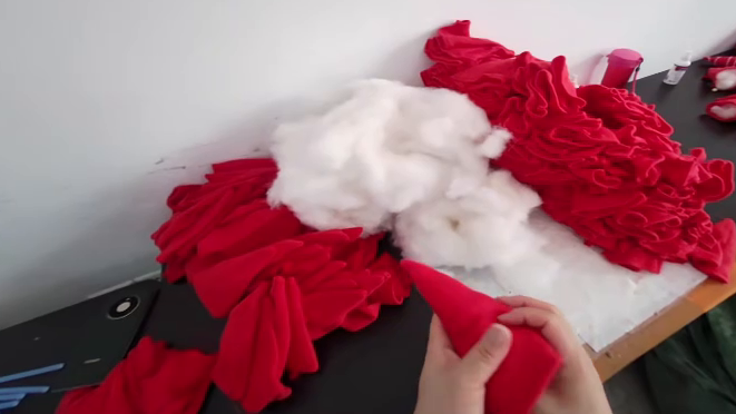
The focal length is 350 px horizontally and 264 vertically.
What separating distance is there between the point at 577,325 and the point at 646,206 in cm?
24.6

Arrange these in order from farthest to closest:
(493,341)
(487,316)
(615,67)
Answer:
(615,67) > (487,316) > (493,341)

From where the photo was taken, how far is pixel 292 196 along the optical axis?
553 mm

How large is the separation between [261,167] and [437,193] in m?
0.335

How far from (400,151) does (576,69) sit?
0.683m

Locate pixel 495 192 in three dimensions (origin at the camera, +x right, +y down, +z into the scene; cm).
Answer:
(18.5, -2.5, 50.0)

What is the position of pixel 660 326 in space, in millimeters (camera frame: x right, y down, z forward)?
(408, 220, 505)

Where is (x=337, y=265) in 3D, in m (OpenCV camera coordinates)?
(-0.037, 0.102, 0.545)

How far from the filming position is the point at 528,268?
1.764 feet

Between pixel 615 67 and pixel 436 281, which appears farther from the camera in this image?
pixel 615 67

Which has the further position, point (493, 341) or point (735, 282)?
point (735, 282)

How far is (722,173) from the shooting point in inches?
18.01

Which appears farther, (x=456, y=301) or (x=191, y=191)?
(x=191, y=191)

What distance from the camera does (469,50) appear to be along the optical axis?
521 mm

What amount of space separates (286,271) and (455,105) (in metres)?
0.399

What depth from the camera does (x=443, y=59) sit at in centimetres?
54.1

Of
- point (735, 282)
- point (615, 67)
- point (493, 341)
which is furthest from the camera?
point (615, 67)

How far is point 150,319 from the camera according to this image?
70.5cm

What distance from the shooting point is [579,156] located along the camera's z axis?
43.7 centimetres

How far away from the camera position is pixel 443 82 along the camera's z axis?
55.8cm

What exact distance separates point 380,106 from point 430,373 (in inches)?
15.54

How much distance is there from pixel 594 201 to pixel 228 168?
0.626 metres

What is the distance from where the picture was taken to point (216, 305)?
582 mm
